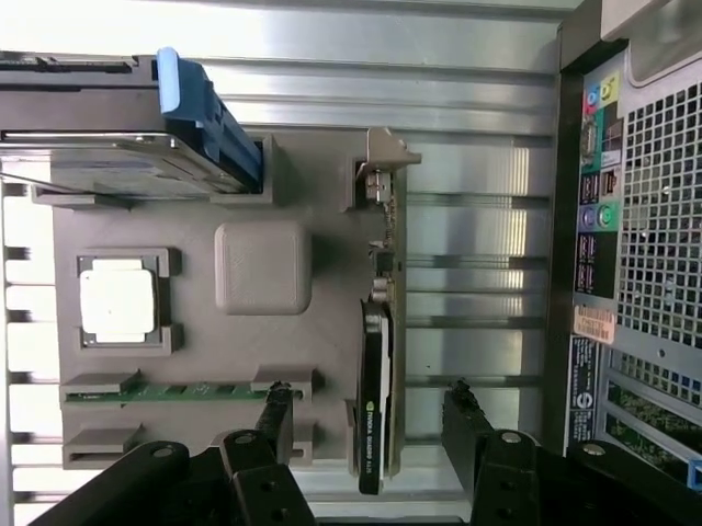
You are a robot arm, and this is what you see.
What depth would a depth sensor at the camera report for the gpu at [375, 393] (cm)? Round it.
20
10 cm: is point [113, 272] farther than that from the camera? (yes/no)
yes
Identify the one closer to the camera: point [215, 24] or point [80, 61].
point [80, 61]
